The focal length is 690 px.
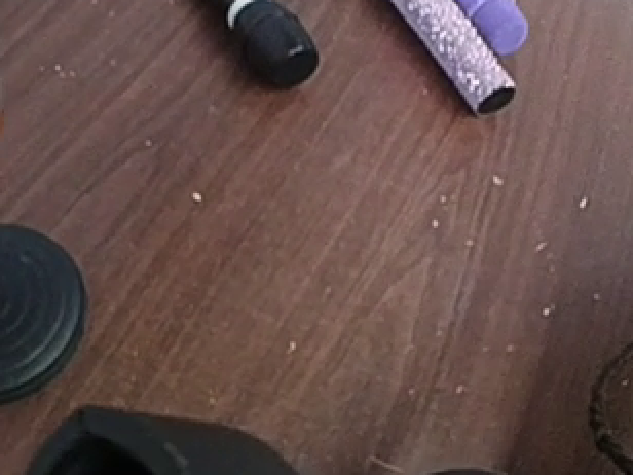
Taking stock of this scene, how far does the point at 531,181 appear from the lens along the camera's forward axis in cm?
48.2

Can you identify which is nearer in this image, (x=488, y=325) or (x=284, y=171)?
(x=488, y=325)

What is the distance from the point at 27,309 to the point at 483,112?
1.128 feet

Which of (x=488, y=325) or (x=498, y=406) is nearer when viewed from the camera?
(x=498, y=406)

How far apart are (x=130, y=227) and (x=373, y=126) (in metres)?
0.183

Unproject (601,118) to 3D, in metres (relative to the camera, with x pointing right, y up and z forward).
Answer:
(0.234, 0.103, 0.538)

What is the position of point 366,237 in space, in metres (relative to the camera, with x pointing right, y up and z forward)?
(0.031, 0.000, 0.428)

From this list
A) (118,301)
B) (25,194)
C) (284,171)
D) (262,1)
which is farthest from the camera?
(262,1)

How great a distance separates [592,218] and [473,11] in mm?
184

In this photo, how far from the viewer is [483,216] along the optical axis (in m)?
0.455

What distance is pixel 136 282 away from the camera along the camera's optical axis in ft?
1.264

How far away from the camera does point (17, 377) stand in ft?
1.073

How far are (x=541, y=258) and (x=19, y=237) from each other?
0.326 m

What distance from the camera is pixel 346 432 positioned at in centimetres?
35.8

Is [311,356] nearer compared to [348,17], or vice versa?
[311,356]

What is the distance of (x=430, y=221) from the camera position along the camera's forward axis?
0.445 m

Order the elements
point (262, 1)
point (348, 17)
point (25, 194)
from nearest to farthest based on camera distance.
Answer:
point (25, 194)
point (262, 1)
point (348, 17)

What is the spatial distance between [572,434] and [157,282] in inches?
10.21

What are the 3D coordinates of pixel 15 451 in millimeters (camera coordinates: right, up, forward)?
(-155, -107, 320)

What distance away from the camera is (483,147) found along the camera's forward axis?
1.611 ft

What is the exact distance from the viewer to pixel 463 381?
1.272ft

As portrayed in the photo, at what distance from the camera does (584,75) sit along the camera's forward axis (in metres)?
0.565

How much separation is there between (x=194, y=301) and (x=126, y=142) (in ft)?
0.410
